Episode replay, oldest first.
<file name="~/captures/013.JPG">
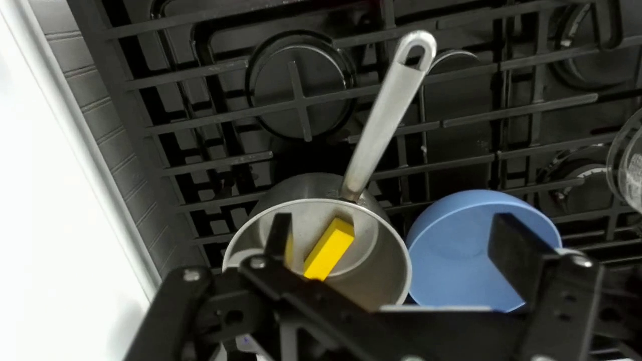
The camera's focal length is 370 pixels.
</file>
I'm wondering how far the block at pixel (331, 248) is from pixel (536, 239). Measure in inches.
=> 12.6 in
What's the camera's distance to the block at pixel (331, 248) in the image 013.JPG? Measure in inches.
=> 17.2 in
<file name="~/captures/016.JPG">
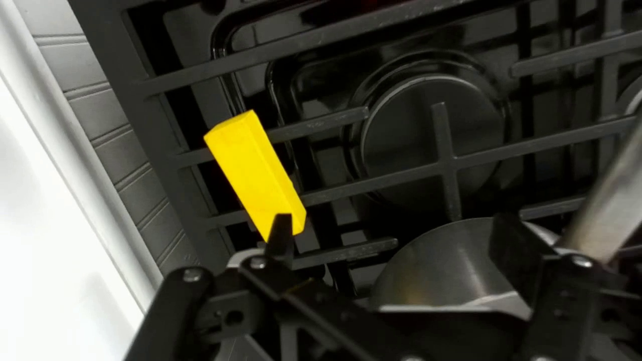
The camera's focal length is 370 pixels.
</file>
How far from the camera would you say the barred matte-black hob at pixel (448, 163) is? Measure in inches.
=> 9.6 in
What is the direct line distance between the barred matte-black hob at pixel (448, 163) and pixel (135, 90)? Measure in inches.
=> 8.1 in
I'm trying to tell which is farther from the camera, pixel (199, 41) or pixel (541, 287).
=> pixel (199, 41)
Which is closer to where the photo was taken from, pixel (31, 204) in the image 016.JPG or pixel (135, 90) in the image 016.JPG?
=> pixel (135, 90) in the image 016.JPG
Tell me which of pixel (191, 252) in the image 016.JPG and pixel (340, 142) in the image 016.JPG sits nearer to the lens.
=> pixel (340, 142) in the image 016.JPG
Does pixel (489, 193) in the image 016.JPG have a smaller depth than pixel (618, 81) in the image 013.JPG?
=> yes
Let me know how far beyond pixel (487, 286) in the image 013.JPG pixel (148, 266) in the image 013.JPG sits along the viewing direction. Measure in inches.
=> 2.9 in
